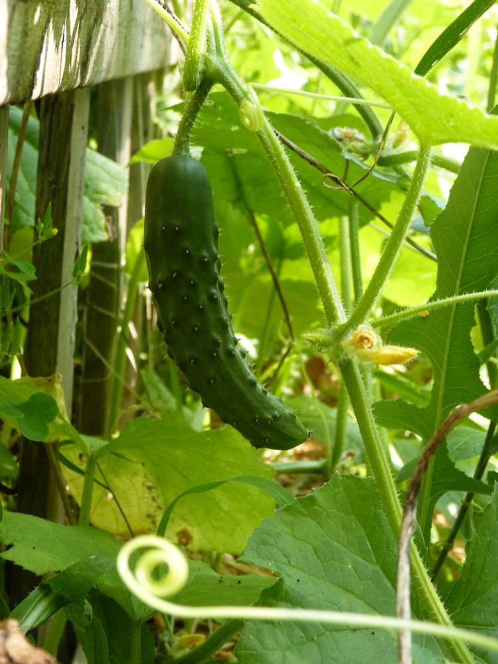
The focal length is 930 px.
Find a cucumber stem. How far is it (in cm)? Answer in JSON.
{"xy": [190, 117], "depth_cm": 37.8}
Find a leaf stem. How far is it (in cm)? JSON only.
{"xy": [391, 244], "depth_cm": 37.5}
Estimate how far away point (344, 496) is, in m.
0.40
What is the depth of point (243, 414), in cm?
39.0
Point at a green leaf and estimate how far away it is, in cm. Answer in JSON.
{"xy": [174, 473], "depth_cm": 49.3}
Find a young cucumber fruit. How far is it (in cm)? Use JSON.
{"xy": [205, 305], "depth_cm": 38.0}
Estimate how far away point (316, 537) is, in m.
0.39
